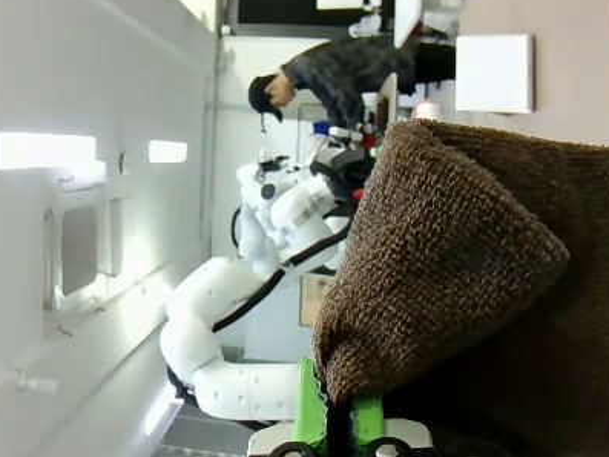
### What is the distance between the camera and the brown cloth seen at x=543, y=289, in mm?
118

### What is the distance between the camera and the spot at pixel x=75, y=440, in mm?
3217

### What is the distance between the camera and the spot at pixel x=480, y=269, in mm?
117

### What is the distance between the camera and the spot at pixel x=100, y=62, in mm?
3280

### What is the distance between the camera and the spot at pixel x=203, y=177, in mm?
5935

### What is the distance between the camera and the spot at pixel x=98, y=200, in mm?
3431

